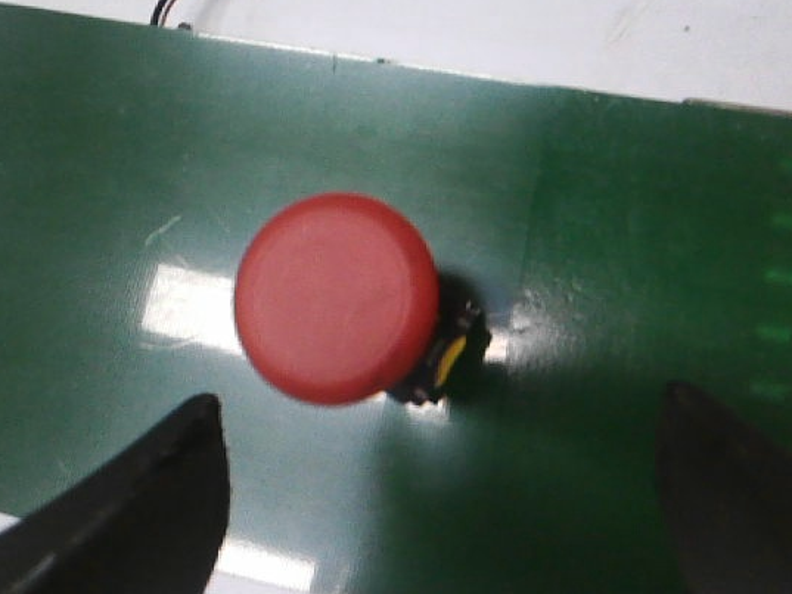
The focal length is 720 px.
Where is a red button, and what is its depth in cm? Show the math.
Position in the image: (335, 279)
Edge pixels: (336, 193), (336, 403)
Size in pixels = 403 - 193 = 210 px
True size: about 3.9 cm
Distance from the camera = focal length * true size / size in pixels = 720 * 3.9 / 210 = 13.4 cm
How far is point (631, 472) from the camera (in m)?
0.19
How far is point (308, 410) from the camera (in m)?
0.20
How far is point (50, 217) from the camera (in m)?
0.22
